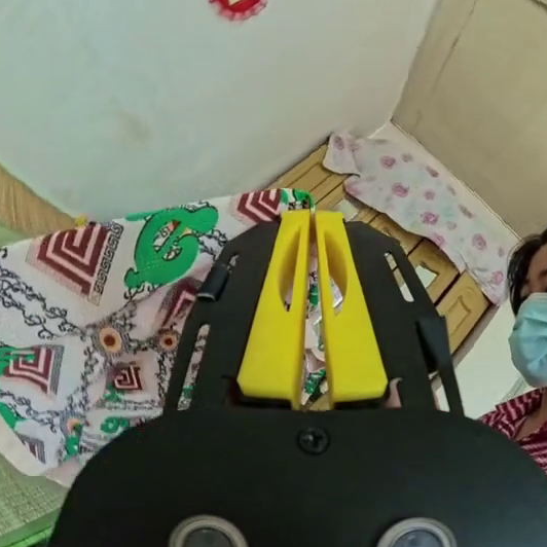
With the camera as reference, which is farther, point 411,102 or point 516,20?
point 411,102

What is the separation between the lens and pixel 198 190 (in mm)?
1746

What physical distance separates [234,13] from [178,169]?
84.3 cm

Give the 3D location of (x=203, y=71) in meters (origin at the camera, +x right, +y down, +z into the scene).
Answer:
(-0.332, -0.839, 1.028)

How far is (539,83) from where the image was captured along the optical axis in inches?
44.25

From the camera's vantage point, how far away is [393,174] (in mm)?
2036

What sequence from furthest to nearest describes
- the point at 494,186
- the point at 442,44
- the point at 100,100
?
the point at 494,186, the point at 442,44, the point at 100,100

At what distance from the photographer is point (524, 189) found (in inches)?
74.29

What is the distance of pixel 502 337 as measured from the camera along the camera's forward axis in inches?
68.17

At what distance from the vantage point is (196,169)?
1571 mm

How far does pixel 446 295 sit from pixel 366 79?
172.4 centimetres

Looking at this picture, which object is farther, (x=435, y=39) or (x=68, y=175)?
(x=435, y=39)

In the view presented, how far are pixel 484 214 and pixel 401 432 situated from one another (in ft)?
10.708

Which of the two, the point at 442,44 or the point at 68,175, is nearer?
the point at 68,175

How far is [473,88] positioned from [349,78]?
3.611ft

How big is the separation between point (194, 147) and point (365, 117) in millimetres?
1716

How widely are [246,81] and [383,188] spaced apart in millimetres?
1291

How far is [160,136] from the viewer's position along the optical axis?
3.956 feet

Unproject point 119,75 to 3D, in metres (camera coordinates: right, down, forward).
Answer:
(-0.594, -0.680, 0.821)

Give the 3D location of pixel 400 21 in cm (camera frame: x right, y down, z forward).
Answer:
(82.0, -169.2, 133.3)

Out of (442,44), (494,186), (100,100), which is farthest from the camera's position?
(494,186)

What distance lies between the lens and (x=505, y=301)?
1.718 meters

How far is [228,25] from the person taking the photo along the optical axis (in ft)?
2.888
